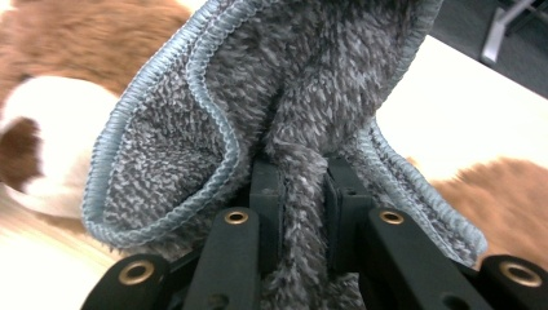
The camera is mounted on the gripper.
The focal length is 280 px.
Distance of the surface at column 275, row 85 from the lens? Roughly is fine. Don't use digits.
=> nine centimetres
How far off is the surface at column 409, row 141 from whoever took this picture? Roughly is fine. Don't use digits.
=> twenty-seven centimetres
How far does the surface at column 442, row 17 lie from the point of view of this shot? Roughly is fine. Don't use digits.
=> one hundred fifty-three centimetres
